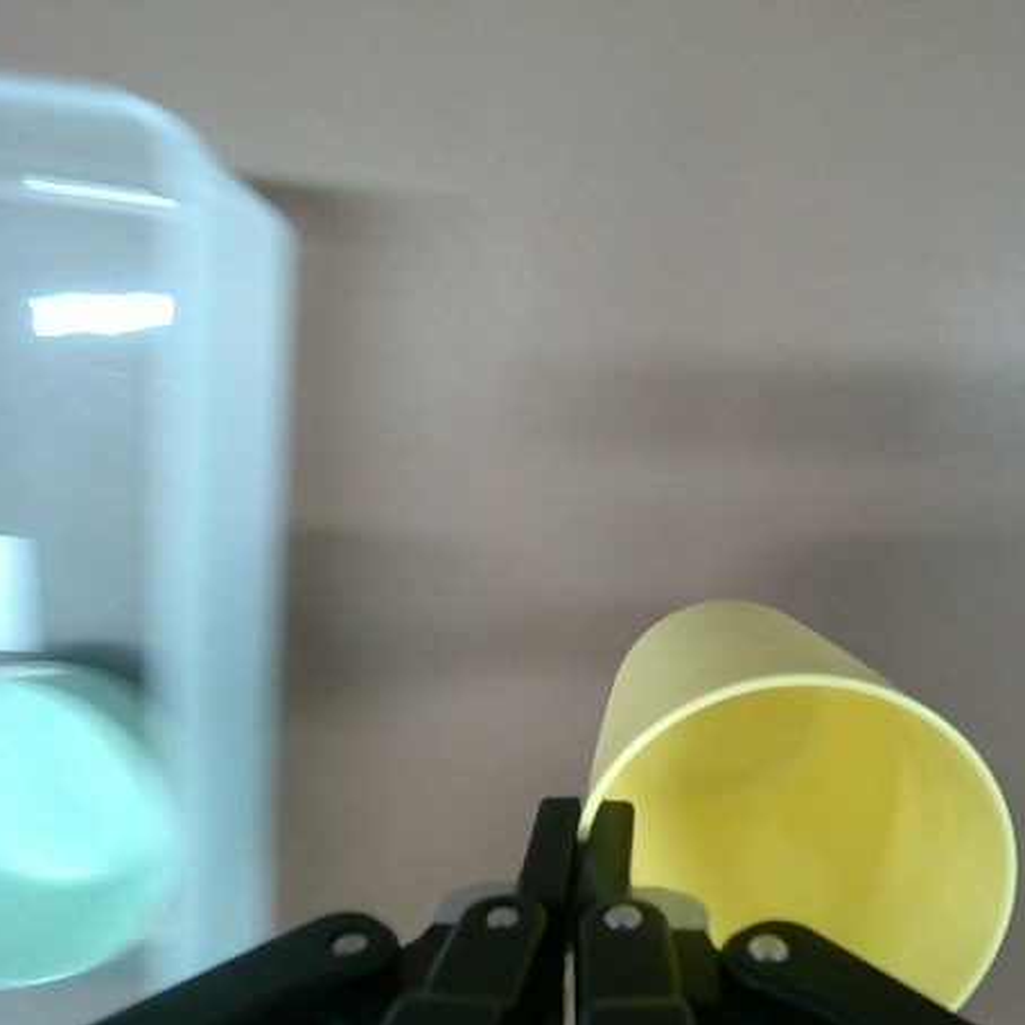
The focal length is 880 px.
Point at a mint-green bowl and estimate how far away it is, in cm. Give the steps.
Location: (16, 838)
Opposite edges: (44, 669), (44, 983)
Apparent size = 983 - 669 = 314 px
True size: about 11.3 cm
Distance from the camera = focal length * true size / apparent size = 880 * 11.3 / 314 = 31.7 cm
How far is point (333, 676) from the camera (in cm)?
34.2
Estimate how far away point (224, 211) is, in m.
0.239
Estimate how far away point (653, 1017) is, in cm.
9.0
